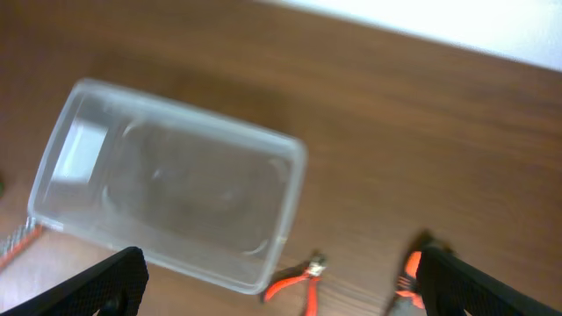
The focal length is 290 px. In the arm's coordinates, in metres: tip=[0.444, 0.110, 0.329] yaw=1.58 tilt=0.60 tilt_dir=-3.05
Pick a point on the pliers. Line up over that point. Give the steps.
Pliers: pixel (317, 266)
Spot straight below the gripper: (293, 219)
Gap right in the picture ≈ 0.034 m
Gap up in the picture ≈ -0.067 m
Picture right, in the arm's axes = (cos(yaw), sin(yaw)) = (cos(1.58), sin(1.58)) = (-0.009, 1.000)
Picture up, in the arm's axes = (-sin(yaw), cos(yaw)) = (-1.000, -0.009)
Move = gap right × picture right + gap up × picture up = 0.034 × (-0.009, 1.000) + (-0.067) × (-1.000, -0.009) = (0.067, 0.035) m
New position = tip + move = (0.444, 0.110) + (0.067, 0.035) = (0.511, 0.145) m
Distance to move = √(0.067² + 0.035²) = 0.076 m
Lined up before moving (within 0.02 m)? 0.076 ≥ 0.02, so no
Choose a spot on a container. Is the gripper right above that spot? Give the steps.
Container: pixel (169, 179)
Spot straight below the gripper: (293, 219)
Gap right in the picture ≈ -0.196 m
Gap up in the picture ≈ 0.060 m
Picture right, in the arm's axes = (cos(yaw), sin(yaw)) = (cos(1.58), sin(1.58)) = (-0.009, 1.000)
Picture up, in the arm's axes = (-sin(yaw), cos(yaw)) = (-1.000, -0.009)
Move = gap right × picture right + gap up × picture up = -0.196 × (-0.009, 1.000) + 0.060 × (-1.000, -0.009) = (-0.058, -0.197) m
New position = tip + move = (0.444, 0.110) + (-0.058, -0.197) = (0.386, -0.087) m
Distance to move = √((-0.058)² + (-0.197)²) = 0.205 m
Lined up (within 0.02 m)? 0.205 ≥ 0.02, so no
